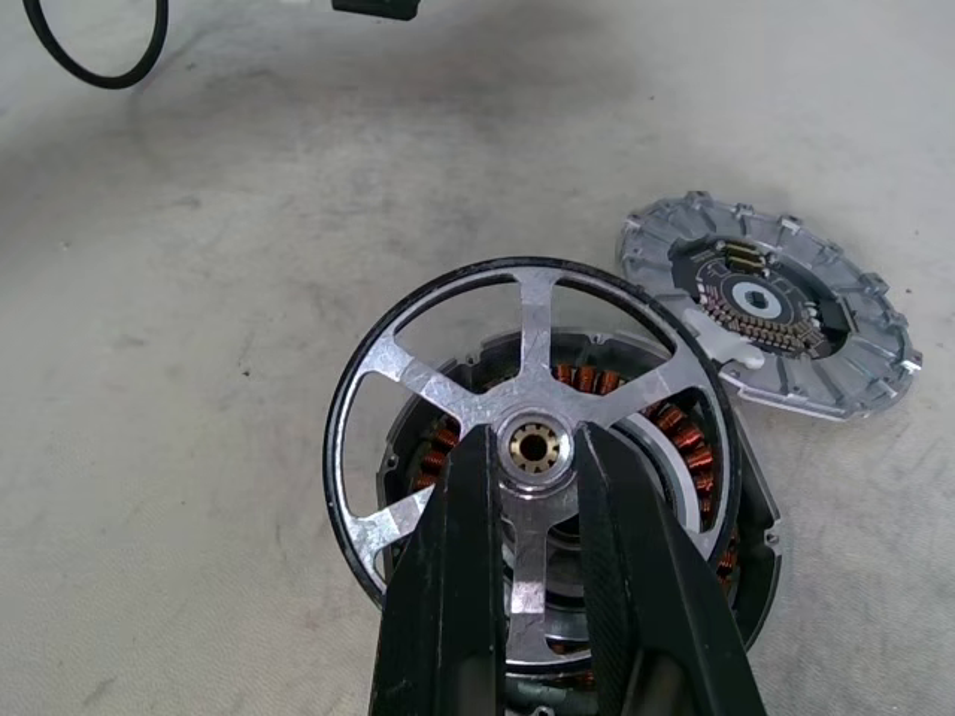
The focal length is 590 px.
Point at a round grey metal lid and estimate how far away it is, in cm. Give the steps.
Position in the image: (803, 331)
Edges: (672, 199), (883, 410)
Size in the image = sqrt((883 - 672)^2 + (410 - 199)^2) = 298 px
Physical size: about 9.1 cm
Depth = focal length * physical size / size in the image = 590 * 9.1 / 298 = 18.0 cm
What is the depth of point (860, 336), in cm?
16.7
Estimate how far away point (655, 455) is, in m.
0.112
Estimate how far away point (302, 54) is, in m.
0.271
